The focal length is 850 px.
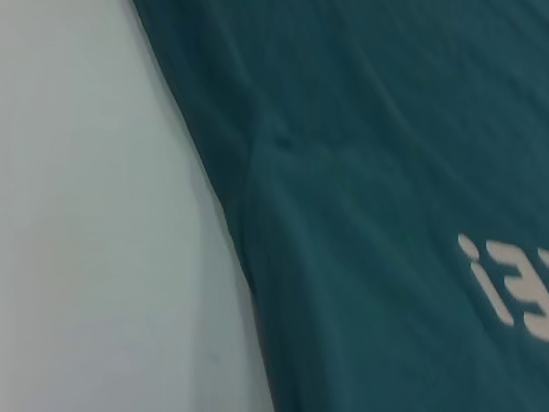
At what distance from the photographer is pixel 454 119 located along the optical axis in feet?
1.578

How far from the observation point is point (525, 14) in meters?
0.693

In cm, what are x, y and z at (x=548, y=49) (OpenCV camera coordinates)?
(20.6, -11.8, 66.7)

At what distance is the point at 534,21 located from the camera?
27.35 inches

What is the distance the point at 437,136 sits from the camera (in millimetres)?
455

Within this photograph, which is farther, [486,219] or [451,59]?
[451,59]

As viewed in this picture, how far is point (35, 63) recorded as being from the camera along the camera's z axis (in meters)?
0.299

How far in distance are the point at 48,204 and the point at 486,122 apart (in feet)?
1.036

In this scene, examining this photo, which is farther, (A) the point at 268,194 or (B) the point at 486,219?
(B) the point at 486,219

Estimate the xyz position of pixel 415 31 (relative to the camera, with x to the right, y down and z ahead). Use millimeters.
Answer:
(86, -107, 533)

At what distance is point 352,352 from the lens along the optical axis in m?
0.286

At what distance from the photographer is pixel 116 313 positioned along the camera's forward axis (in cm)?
24.8

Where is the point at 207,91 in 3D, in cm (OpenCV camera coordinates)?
(-2.7, -4.6, 34.3)

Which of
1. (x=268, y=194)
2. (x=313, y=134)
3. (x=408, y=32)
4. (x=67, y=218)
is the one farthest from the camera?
(x=408, y=32)

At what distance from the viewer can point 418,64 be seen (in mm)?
502

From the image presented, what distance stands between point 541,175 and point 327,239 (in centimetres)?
22.4

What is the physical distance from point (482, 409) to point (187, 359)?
0.120 m

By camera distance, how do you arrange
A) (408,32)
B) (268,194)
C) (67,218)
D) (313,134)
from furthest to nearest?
(408,32), (313,134), (268,194), (67,218)

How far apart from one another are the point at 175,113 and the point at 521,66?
1.150ft

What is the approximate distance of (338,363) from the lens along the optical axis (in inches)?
10.66

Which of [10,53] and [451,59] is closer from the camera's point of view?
[10,53]

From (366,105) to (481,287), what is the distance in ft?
0.357

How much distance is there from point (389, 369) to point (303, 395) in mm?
42
